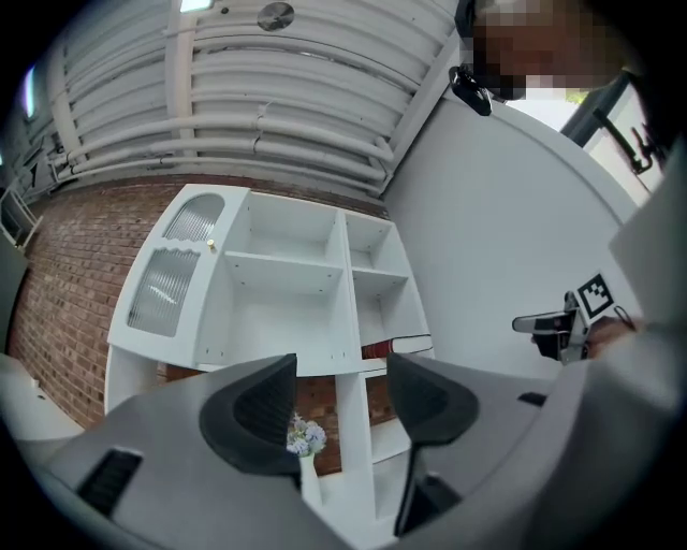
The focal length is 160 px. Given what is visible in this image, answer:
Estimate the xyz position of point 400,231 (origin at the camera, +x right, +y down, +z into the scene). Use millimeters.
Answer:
(472, -347, 1256)

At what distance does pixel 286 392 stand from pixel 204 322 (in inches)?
16.34

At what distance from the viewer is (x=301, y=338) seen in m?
0.61

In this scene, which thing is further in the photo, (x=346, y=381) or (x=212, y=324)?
(x=346, y=381)

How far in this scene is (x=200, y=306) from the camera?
1.051 feet

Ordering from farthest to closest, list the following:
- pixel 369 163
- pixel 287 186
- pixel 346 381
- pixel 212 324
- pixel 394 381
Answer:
pixel 369 163 > pixel 287 186 > pixel 346 381 > pixel 212 324 > pixel 394 381

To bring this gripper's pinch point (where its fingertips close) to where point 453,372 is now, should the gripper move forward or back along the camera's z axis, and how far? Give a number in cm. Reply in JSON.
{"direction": "back", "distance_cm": 5.6}

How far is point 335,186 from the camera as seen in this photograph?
4.397 feet

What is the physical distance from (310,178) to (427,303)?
4.274ft

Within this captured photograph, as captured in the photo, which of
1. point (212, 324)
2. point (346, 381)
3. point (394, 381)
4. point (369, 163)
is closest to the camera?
point (394, 381)

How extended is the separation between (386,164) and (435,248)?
0.88 meters

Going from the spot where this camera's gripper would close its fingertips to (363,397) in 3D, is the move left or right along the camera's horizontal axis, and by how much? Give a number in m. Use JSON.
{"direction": "right", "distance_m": 0.046}

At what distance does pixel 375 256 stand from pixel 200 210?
2.818ft

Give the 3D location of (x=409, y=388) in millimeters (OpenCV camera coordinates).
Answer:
(33, 57, 67)

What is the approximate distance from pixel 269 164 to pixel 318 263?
1036 mm

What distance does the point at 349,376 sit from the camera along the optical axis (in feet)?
1.47

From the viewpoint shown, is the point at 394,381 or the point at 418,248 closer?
the point at 394,381

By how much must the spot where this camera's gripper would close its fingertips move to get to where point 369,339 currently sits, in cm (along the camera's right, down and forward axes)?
(11.6, 25.2, 60.1)

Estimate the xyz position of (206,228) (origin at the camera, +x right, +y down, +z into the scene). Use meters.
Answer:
(-0.450, -0.151, 0.432)

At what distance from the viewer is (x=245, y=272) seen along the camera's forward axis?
0.52 meters

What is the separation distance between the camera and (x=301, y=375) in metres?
0.35

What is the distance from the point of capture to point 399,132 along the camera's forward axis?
108.5cm

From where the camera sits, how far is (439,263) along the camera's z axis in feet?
2.89

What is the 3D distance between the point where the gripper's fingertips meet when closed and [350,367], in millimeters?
345

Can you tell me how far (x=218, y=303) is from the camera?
418 millimetres

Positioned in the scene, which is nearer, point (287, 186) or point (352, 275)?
point (352, 275)

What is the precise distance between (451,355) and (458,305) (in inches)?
10.52
